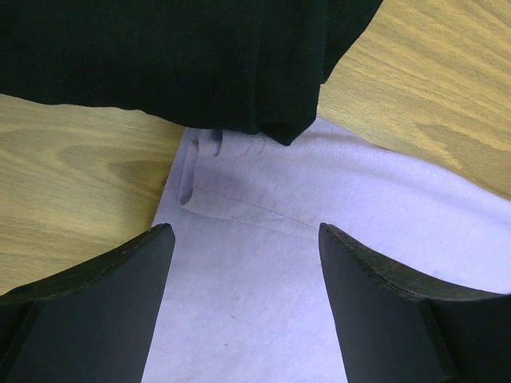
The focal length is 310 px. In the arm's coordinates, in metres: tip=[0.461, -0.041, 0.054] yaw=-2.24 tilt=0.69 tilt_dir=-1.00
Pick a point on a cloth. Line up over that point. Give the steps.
Cloth: at (245, 315)
Going straight down, the gripper lands at: (232, 210)
Error right in the picture ≈ 0.008 m
Error up in the picture ≈ -0.076 m
Picture right, in the arm's axes = (cos(yaw), sin(yaw)) = (cos(-2.24), sin(-2.24)) = (-0.620, -0.784)
Picture up, in the arm's axes = (-sin(yaw), cos(yaw)) = (0.784, -0.620)
Move = error right × picture right + error up × picture up = 0.008 × (-0.620, -0.784) + (-0.076) × (0.784, -0.620) = (-0.065, 0.041) m
Goal = tip + move = (0.461, -0.041) + (-0.065, 0.041) = (0.396, 0.000) m
Distance to move = √((-0.065)² + 0.041²) = 0.077 m
Lined up before the move (within 0.02 m)? 0.077 ≥ 0.02, so no
